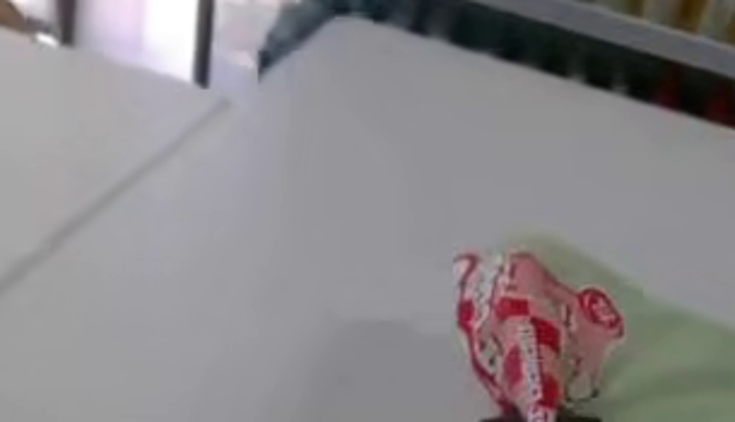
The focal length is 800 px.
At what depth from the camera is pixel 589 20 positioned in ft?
3.458

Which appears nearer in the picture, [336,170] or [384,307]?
[384,307]

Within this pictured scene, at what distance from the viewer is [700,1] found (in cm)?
102.6

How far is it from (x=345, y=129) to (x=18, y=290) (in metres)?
0.202

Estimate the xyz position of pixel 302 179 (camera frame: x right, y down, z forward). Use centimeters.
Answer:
(-3.0, -1.5, 40.1)

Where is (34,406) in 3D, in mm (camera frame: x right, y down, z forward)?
(-101, 61, 261)

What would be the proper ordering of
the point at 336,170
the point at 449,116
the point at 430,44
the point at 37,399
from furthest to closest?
the point at 430,44 → the point at 449,116 → the point at 336,170 → the point at 37,399

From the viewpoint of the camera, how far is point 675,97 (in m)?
1.151

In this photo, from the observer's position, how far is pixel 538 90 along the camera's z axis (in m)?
0.551

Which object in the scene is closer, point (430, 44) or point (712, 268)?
point (712, 268)

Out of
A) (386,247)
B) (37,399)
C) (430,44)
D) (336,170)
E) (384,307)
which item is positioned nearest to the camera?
(37,399)

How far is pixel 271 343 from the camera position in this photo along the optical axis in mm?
300

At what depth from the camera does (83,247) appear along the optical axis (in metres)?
0.329

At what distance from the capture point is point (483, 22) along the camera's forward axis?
4.317 ft

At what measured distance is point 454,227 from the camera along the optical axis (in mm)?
388

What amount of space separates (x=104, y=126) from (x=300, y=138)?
0.095m

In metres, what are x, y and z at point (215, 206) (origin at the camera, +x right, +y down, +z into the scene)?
(-0.065, -0.002, 0.368)

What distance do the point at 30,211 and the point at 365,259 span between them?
134 mm

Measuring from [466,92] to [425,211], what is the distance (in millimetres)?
155

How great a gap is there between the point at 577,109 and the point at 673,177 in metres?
0.090

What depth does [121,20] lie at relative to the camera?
6.683ft

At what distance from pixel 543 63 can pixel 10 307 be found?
1.094 meters

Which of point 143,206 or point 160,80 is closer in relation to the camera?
point 143,206
